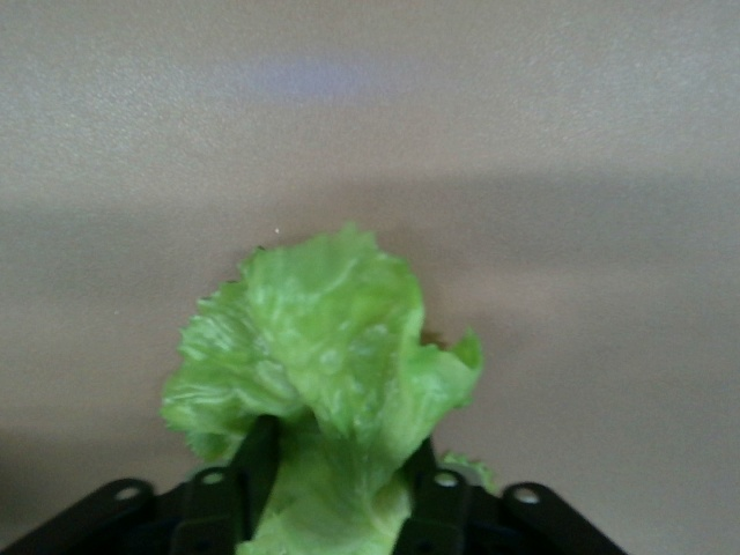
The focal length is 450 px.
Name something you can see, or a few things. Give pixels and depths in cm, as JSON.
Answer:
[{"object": "ruffled green lettuce leaf", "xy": [328, 346], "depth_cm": 12.3}]

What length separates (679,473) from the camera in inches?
6.59

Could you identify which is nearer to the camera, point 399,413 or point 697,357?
point 399,413

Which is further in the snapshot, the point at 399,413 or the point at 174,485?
the point at 174,485

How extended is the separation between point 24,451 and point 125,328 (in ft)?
0.201

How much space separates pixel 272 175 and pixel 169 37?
0.047 m

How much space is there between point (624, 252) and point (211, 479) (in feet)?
0.463

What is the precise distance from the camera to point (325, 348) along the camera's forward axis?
12.3cm

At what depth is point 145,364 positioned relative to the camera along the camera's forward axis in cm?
14.9

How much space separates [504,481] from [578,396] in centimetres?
4.2

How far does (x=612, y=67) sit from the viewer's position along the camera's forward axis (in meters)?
0.131

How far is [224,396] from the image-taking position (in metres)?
0.135

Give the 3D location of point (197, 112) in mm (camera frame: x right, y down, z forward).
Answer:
(-51, -49, 130)

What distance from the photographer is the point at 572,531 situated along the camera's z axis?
9.5 cm

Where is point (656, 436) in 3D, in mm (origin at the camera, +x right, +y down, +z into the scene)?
(104, 58, 163)

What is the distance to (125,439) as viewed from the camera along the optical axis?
15.6 centimetres

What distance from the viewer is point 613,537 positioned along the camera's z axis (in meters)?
0.174

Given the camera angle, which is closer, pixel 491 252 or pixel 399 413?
pixel 399 413
